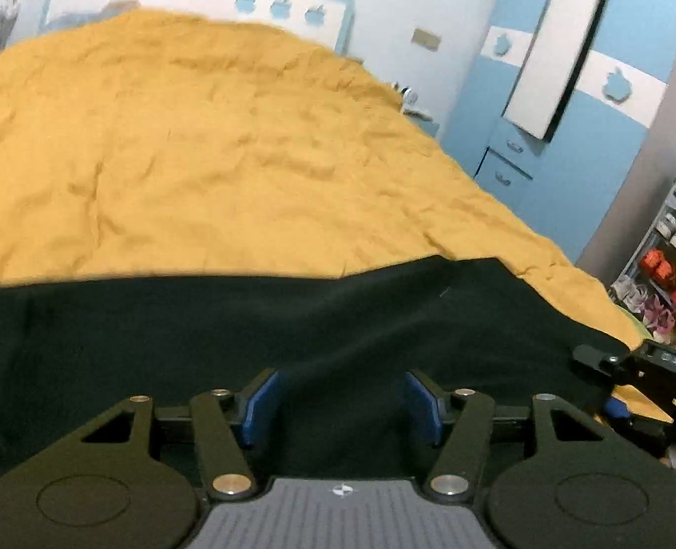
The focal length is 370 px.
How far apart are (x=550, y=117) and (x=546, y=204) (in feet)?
1.295

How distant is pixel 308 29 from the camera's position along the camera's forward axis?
1.550 meters

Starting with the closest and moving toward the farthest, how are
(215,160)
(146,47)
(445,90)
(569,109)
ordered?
(215,160) < (146,47) < (569,109) < (445,90)

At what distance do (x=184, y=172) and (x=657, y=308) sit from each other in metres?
1.740

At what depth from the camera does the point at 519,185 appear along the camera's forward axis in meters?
1.609

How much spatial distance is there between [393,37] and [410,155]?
1.463 metres

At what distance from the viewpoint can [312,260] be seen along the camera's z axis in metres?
0.315

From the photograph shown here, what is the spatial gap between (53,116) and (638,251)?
6.625 ft

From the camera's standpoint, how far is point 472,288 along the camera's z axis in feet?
1.033

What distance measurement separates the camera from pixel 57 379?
0.509 ft

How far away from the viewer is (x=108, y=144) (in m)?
0.416

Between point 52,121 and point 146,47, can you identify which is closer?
point 52,121

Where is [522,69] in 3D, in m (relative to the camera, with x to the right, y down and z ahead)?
(0.937, -1.063, 1.545)

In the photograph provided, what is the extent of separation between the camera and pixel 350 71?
4.052 ft

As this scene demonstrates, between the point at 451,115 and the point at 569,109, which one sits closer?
the point at 569,109

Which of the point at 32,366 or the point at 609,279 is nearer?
the point at 32,366

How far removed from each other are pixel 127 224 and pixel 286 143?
318 millimetres

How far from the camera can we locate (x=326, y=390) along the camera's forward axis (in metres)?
0.186

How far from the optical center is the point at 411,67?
186.5cm

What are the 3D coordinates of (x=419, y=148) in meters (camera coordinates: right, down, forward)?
(0.184, -0.287, 0.803)

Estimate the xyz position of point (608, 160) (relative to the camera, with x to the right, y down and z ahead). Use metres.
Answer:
(1.056, -0.459, 1.135)

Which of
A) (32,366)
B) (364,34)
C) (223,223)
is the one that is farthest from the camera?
(364,34)

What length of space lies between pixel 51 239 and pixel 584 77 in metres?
1.775
